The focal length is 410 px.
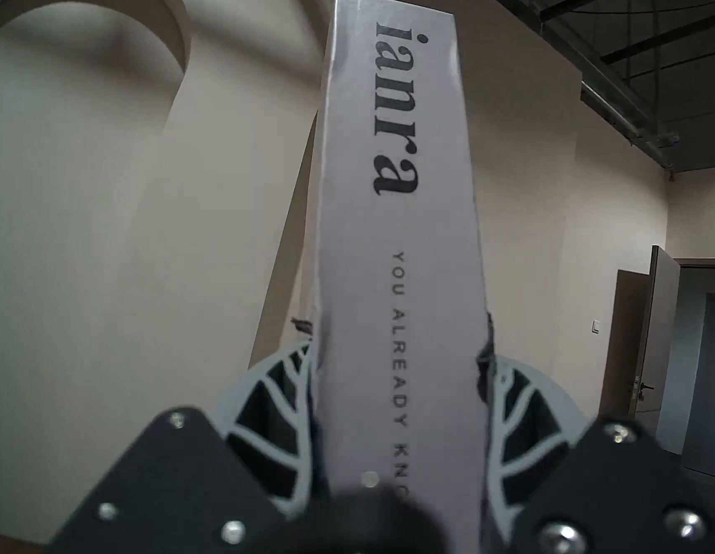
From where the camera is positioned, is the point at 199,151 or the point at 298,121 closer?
the point at 199,151

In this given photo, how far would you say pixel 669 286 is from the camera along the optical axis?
115.88 inches

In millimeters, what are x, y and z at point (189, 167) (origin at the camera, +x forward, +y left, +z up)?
(1365, 580, 364)

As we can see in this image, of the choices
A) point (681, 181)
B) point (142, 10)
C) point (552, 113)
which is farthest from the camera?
point (681, 181)

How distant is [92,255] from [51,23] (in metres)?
0.879

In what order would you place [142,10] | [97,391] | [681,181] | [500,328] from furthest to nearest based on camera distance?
[681,181] → [500,328] → [142,10] → [97,391]

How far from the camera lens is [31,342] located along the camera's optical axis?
1.329 meters

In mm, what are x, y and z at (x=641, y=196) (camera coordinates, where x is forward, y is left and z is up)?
(3084, -2417, 660)

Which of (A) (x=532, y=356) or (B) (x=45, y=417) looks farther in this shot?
(A) (x=532, y=356)

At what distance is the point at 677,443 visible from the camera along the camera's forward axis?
426.9cm

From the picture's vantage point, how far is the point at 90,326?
1.415 m

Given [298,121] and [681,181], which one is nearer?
[298,121]

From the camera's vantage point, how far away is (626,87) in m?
2.820

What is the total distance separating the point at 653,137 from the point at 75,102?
391.5 cm

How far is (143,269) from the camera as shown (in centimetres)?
132.3

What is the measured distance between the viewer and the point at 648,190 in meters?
3.147

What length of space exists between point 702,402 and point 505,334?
416.8 cm

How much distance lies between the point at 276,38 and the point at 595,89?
7.870 feet

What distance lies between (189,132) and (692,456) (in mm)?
5993

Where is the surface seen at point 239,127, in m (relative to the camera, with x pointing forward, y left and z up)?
(1.432, 0.433, 0.531)

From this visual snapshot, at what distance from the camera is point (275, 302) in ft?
5.648

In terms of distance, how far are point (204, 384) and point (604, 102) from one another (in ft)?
10.341

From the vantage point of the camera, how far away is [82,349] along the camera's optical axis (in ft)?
4.615
